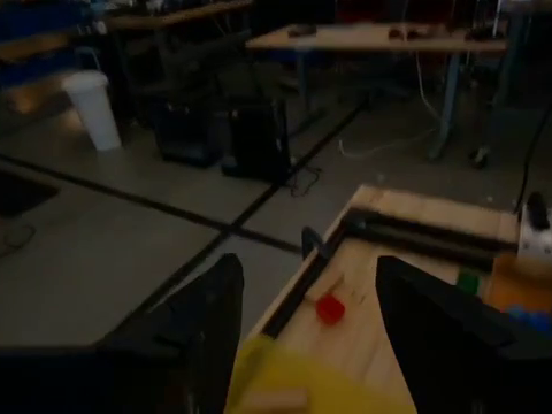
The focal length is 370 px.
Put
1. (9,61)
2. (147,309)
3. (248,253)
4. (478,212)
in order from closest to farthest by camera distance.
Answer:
(478,212) < (147,309) < (248,253) < (9,61)

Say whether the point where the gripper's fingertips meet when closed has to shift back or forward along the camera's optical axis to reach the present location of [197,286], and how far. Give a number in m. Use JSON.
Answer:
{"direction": "back", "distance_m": 0.028}

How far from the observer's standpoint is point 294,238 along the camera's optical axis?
2063 mm

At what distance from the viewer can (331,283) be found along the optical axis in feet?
1.964

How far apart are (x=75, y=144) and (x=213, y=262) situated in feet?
8.219

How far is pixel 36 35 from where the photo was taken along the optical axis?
160.95 inches

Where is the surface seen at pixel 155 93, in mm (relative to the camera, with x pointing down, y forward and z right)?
(-926, 3058, -983)

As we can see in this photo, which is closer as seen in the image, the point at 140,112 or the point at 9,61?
the point at 140,112

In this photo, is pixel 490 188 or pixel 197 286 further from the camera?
pixel 490 188

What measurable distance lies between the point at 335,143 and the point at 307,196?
812 mm

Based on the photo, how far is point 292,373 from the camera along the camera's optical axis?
46.1cm

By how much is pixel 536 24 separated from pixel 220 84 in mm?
2627

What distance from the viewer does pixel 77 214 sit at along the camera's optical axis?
100.49 inches

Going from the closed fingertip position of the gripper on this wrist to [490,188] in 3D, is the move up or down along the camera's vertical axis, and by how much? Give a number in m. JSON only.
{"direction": "up", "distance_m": 0.135}

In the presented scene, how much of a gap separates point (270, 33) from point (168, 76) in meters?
1.003

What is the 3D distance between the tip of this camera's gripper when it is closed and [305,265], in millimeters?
539

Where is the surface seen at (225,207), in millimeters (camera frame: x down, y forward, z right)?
(4, 2413, -323)

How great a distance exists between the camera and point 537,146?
2.608 meters

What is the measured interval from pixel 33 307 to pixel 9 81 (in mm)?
3380

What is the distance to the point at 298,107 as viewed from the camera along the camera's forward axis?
3681 mm

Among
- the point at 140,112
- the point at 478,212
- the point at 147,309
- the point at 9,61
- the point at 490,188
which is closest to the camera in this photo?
the point at 478,212

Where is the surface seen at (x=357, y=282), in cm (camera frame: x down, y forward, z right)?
(12.4, 61.0, 13.3)

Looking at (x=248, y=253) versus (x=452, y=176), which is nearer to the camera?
(x=248, y=253)

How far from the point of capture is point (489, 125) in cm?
281.9

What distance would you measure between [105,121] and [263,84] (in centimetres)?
177.9

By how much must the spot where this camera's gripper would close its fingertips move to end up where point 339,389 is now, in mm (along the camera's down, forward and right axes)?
(190, 314, 61)

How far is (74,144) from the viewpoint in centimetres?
365.4
